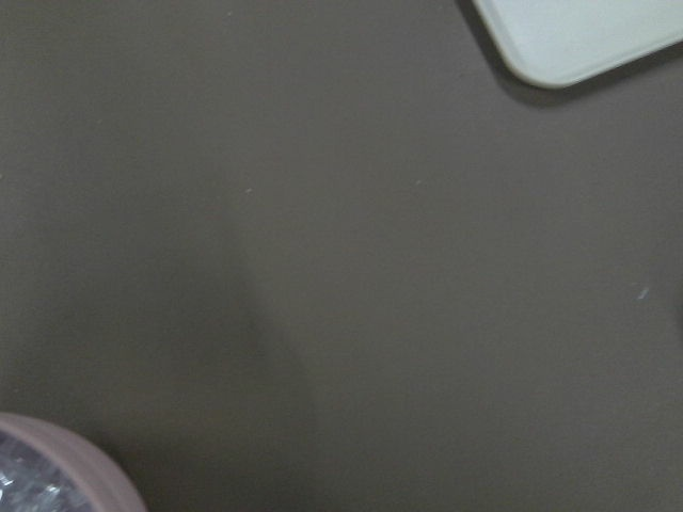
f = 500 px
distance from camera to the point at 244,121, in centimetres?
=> 33.8 centimetres.
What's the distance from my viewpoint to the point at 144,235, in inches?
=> 13.1 inches.
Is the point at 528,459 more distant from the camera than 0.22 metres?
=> Yep.
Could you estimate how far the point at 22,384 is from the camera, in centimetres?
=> 32.6 centimetres.
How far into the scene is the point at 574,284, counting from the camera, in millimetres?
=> 308 millimetres.
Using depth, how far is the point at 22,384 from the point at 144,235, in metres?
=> 0.126 metres.
